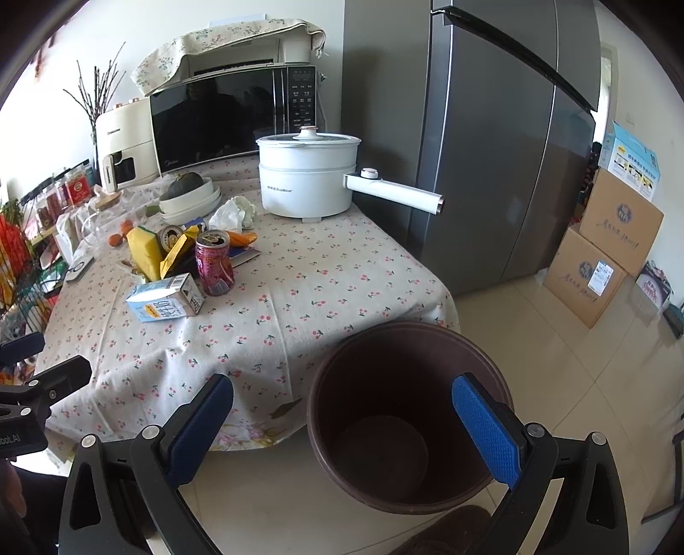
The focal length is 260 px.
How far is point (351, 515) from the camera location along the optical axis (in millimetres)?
382

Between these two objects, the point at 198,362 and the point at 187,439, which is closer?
the point at 187,439

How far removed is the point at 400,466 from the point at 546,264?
3.579ft

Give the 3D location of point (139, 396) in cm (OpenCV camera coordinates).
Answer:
(-26.8, 12.6, 25.0)

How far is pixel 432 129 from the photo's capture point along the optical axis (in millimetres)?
434

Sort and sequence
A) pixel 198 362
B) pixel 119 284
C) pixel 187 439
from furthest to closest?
pixel 119 284 → pixel 198 362 → pixel 187 439

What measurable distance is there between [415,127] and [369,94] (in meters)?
0.265

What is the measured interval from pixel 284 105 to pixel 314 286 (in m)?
0.519

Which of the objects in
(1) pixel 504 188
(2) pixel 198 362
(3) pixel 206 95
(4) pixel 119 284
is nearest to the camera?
(2) pixel 198 362

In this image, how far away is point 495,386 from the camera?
29.9cm

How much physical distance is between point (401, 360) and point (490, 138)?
1.707 feet

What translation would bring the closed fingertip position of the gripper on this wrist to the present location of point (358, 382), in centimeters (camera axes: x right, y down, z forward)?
(2.2, 9.3, 27.4)

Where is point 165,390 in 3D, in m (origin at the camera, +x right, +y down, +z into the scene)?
(-0.225, 0.114, 0.263)

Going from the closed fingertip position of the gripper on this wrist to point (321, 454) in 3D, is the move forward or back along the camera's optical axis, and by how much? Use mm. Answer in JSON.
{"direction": "forward", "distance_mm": 102}

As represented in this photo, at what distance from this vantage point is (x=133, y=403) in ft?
0.808

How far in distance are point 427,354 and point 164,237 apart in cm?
44.7

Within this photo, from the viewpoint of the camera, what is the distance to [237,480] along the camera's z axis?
0.414m

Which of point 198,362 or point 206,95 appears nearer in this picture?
point 198,362

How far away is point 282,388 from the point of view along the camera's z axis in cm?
34.0

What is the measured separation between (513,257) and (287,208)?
762mm

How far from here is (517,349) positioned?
670mm

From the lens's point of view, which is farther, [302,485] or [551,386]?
[551,386]

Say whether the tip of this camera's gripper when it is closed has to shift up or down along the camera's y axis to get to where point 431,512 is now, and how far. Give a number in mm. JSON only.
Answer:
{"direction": "down", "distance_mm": 170}

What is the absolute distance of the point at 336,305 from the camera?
1.131ft

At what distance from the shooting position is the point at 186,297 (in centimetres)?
29.0

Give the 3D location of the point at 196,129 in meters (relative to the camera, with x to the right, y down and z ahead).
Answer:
(-0.377, -0.438, 0.490)

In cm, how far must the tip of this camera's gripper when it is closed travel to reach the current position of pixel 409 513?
18.8
